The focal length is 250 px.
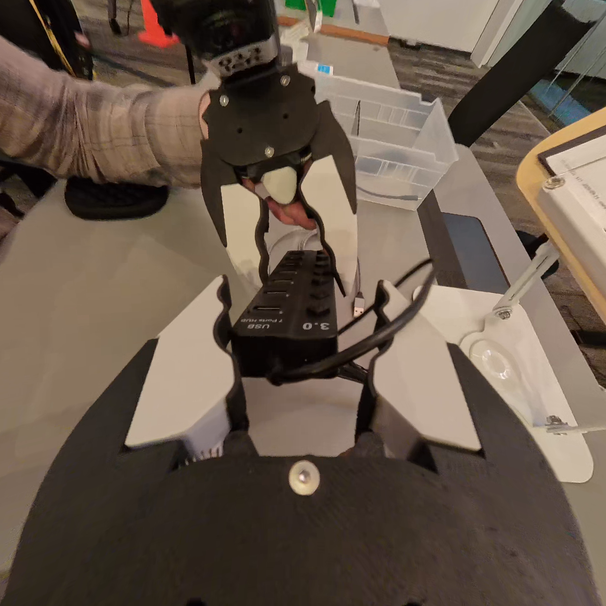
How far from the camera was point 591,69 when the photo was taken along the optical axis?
3.498m

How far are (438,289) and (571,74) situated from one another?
19.214 ft

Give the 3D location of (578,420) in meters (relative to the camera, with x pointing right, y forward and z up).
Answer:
(0.316, 0.292, -0.135)

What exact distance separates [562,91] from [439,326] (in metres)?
5.334

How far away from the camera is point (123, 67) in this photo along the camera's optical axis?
2.240 m

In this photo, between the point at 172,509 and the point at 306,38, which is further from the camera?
the point at 306,38

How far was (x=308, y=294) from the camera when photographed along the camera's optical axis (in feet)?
0.456

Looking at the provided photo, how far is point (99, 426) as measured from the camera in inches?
2.43

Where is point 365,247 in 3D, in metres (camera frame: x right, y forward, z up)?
(0.095, 0.391, 0.085)

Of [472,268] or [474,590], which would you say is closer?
[474,590]

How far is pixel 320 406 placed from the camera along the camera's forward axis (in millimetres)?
264

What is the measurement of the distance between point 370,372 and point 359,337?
0.240 metres

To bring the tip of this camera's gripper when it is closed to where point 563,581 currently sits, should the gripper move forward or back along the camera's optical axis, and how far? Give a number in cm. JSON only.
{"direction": "back", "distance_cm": 11.1}

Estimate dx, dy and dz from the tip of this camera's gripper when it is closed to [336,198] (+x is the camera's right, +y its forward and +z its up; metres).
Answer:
(0.022, 0.014, 0.054)

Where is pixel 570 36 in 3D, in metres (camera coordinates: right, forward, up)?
(0.708, 0.673, 0.707)

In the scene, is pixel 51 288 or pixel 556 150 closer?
pixel 556 150

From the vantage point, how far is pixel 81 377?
0.814 ft

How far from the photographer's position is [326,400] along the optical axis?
0.877 feet

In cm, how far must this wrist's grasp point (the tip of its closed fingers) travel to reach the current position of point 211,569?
12.7

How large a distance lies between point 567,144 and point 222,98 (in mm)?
294

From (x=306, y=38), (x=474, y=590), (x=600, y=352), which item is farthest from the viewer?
(x=600, y=352)

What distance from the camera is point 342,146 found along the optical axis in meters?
0.163

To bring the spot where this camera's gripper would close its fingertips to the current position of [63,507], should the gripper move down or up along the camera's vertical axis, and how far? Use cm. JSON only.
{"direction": "down", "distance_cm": 5.4}

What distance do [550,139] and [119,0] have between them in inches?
196.72

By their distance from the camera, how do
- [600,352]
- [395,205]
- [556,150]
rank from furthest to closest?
[600,352] > [395,205] > [556,150]

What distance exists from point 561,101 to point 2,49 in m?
4.698

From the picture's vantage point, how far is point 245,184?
19.0 centimetres
